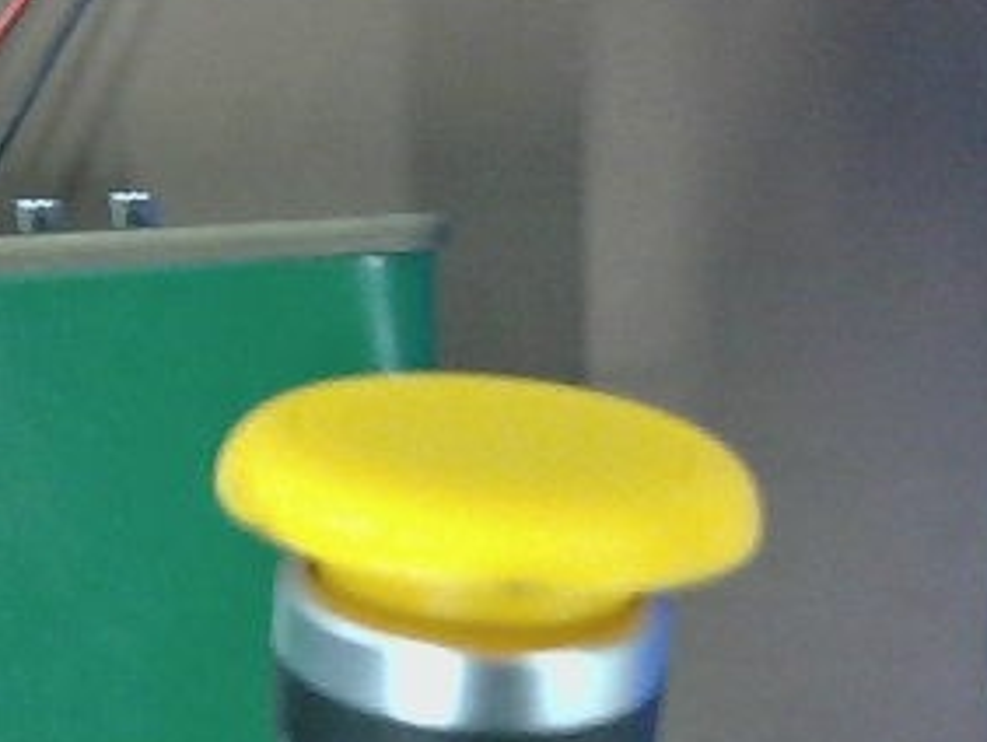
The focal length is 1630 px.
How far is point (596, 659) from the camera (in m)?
0.127
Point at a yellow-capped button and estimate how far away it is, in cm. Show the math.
Position in the image: (460, 502)
Opposite edges: (220, 493), (758, 525)
Size in the image = √((758 − 220)² + (525 − 493)²) = 539 px
True size ≈ 4.5 cm
Depth = focal length × true size ÷ size in the image = 1630 × 4.5 ÷ 539 = 13.6 cm
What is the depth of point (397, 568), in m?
0.125
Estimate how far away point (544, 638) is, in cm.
12.6
